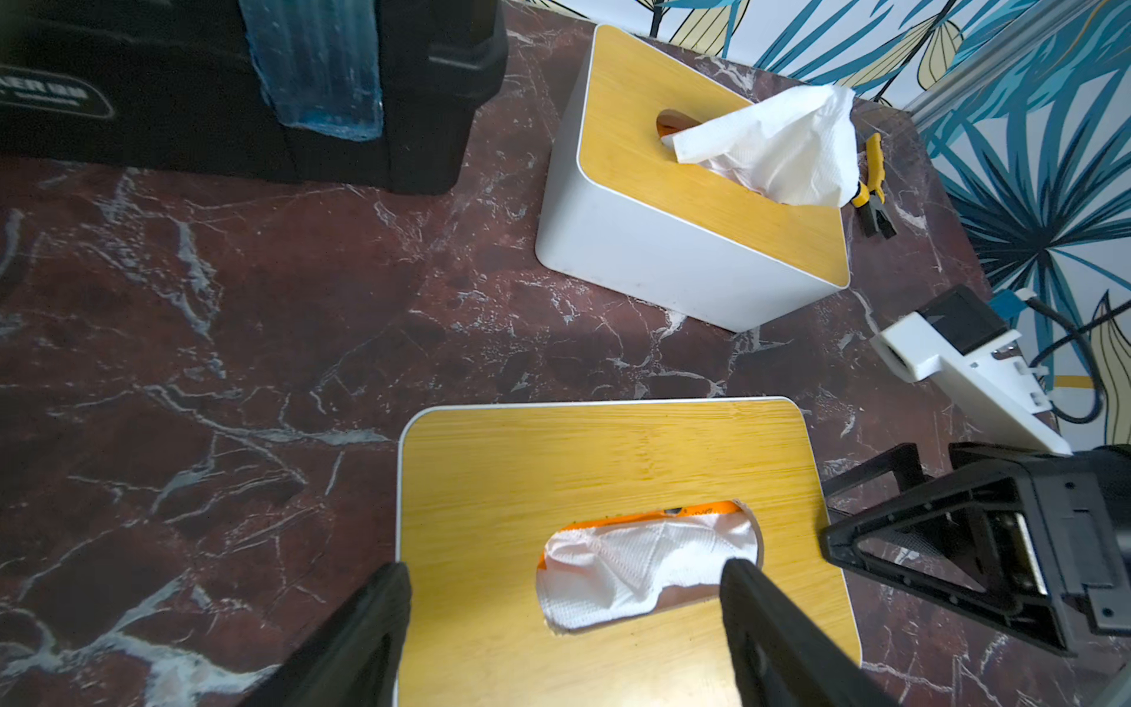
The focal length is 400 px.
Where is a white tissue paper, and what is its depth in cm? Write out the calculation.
Position in the image: (779, 145)
Endpoints: (668, 146), (855, 146)
Size in pixels = 855 - 668 = 187 px
True size ≈ 10.4 cm
Distance from the camera = focal length × true size / size in pixels = 400 × 10.4 / 187 = 22.2 cm
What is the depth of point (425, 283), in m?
0.27
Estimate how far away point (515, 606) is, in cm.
14.3
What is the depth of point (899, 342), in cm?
22.1
